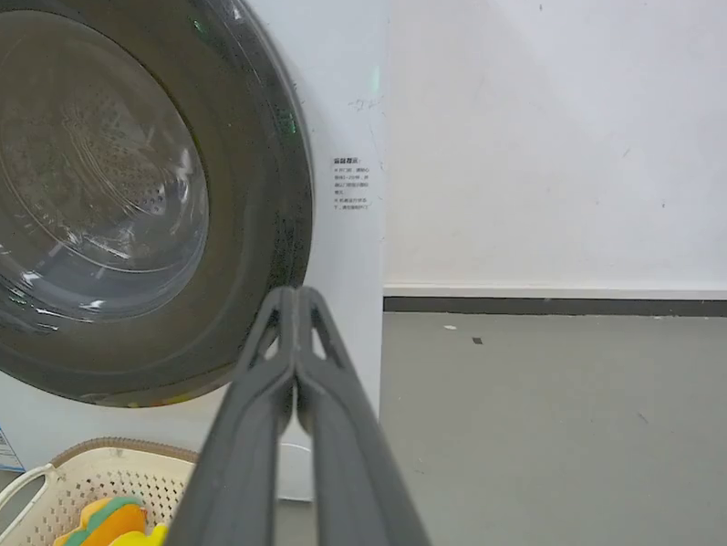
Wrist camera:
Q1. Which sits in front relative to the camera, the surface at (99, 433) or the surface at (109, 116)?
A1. The surface at (109, 116).

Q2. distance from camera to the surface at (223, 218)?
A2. Around 37.4 cm.

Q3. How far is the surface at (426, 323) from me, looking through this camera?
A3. Around 103.1 cm.

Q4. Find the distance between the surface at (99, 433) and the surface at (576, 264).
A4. Around 92.9 cm.

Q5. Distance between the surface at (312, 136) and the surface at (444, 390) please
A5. Around 61.1 cm.

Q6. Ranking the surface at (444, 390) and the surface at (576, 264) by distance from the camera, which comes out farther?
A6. The surface at (576, 264).

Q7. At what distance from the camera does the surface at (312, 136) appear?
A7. Around 36.6 cm.

